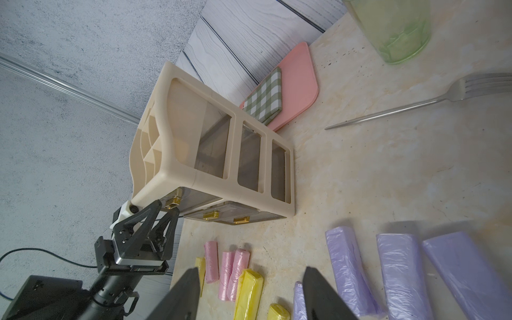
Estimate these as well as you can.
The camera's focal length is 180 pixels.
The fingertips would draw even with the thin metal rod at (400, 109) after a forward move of 20.7 centimetres.
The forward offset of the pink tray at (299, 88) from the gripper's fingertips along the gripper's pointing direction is 41.7 centimetres.
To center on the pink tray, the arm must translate right.
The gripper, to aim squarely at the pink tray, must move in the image up.
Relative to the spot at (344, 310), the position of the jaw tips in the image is higher.
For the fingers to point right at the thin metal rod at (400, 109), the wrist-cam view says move up.
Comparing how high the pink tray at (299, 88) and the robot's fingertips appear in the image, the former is higher.
